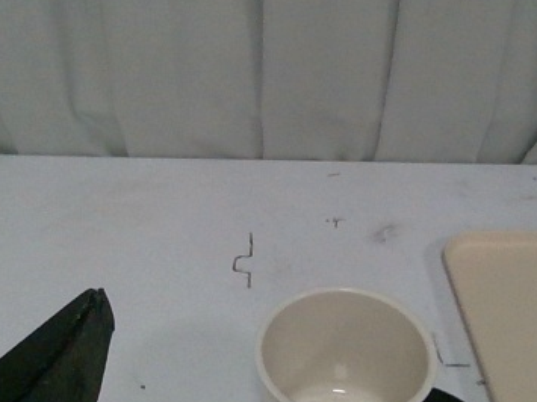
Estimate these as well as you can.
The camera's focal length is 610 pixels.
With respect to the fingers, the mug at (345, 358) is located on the right.
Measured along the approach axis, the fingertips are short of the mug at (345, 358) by 19 cm.
